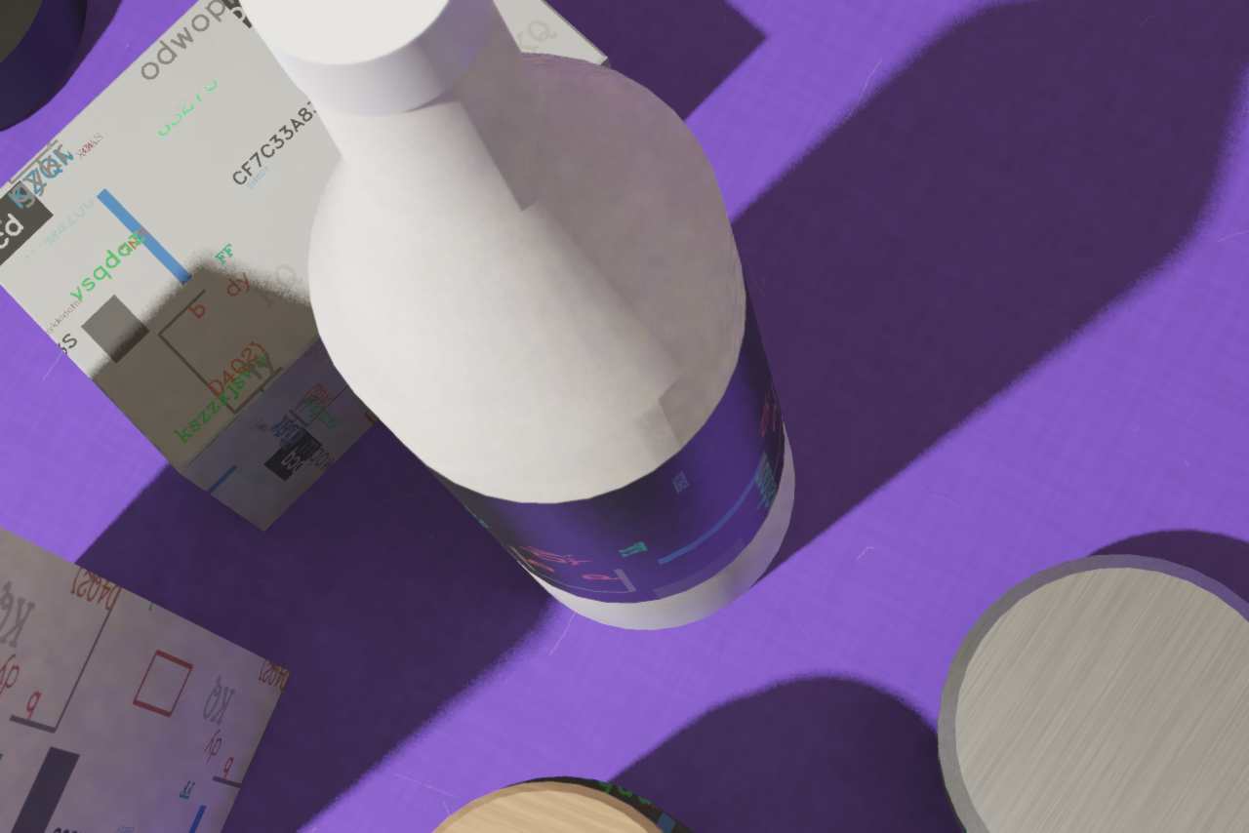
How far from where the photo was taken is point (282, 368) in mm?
514

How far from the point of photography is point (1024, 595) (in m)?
0.510

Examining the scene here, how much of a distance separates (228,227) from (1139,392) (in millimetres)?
231

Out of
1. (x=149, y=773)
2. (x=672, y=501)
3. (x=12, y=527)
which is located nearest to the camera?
(x=672, y=501)

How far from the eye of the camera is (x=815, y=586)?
0.552 meters

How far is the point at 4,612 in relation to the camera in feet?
1.319

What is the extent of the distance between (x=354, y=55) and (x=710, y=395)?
0.146 m

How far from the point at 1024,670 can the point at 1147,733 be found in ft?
0.101

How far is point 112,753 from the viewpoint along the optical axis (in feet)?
1.552

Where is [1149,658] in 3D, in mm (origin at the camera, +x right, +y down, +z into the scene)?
(121, 56, 502)

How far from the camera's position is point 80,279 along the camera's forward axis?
527 mm

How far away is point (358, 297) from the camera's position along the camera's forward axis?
361 millimetres

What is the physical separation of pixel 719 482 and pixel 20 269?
190 millimetres

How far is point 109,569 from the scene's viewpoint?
58.0 cm

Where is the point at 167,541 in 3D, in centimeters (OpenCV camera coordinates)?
(-12.2, 3.3, 57.9)

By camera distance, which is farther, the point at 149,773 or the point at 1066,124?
the point at 1066,124

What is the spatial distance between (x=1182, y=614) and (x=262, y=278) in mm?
230

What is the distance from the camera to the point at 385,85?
28.0 cm

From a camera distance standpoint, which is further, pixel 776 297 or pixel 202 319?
pixel 776 297

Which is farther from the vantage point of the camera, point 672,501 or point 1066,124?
point 1066,124

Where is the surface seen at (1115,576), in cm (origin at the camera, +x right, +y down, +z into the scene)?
(11.5, 3.7, 50.8)

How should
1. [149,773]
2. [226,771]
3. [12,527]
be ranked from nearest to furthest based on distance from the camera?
[149,773], [226,771], [12,527]

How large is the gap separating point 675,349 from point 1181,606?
18.6 centimetres
